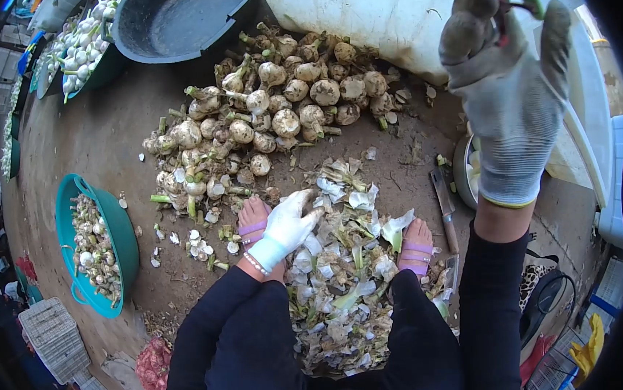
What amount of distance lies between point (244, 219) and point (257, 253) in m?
0.189

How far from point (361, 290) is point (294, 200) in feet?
1.077

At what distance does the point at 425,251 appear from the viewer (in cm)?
50.1

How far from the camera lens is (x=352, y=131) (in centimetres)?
52.1

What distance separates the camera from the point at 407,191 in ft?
1.741

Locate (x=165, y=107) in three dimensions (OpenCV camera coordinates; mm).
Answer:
(-483, -291, 590)

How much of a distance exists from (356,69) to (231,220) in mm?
495

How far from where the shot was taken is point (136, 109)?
56.5 centimetres

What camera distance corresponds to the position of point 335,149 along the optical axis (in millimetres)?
528

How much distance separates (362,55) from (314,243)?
1.483 ft

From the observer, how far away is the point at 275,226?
36.4cm

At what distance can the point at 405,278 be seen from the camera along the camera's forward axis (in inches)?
16.93

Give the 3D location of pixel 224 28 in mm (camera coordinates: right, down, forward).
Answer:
(-186, -370, 368)

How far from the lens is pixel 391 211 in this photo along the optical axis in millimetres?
538

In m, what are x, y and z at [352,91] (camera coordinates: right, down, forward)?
(0.088, -0.213, 0.427)

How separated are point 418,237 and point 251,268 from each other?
0.400 m

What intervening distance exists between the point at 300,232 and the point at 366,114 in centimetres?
33.2

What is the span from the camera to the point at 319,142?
0.531 m
